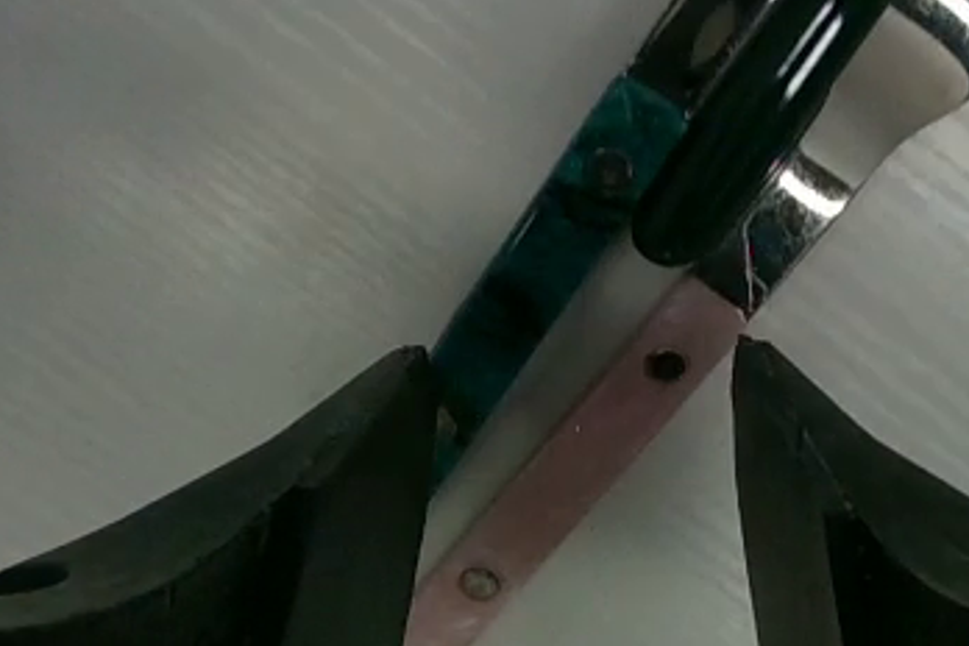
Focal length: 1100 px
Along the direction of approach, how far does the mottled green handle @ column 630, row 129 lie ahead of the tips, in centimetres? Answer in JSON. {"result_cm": 2.5}
